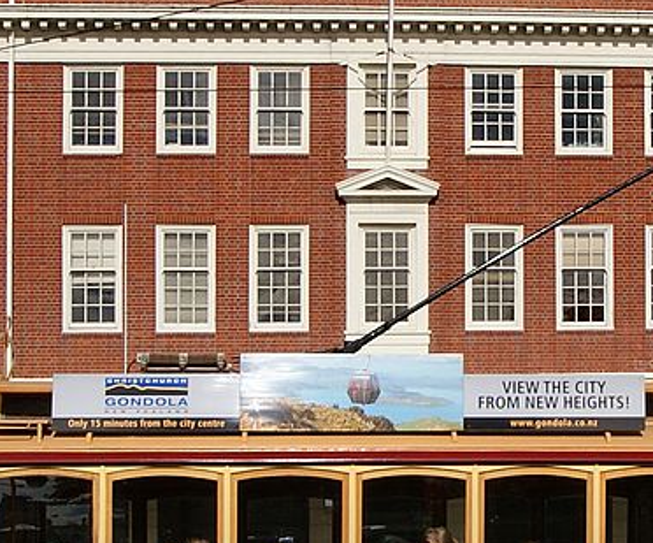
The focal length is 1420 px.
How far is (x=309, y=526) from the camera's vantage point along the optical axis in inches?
414

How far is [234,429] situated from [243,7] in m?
15.3

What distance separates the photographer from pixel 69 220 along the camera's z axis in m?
25.0

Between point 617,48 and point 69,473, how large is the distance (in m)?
17.0

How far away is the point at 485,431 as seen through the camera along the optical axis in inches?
424

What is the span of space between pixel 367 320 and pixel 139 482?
14.3 m

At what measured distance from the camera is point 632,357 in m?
24.6

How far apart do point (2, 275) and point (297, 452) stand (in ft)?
50.5

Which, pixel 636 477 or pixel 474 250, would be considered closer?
pixel 636 477

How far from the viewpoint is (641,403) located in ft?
35.4

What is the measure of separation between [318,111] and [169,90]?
2.62 metres

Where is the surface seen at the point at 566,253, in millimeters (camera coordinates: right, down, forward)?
(4205, -311, 24873)

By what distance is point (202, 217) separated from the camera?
82.2ft

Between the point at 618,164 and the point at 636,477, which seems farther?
the point at 618,164

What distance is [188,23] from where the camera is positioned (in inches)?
981

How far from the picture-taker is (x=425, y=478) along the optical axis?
34.6ft

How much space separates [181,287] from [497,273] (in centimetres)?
549

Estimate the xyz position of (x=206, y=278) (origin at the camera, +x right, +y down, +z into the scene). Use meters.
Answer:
(-2.09, 0.13, 24.88)

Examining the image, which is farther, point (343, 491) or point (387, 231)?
point (387, 231)

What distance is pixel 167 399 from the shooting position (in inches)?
422

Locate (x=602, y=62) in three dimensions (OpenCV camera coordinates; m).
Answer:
(4.86, -3.66, 25.06)
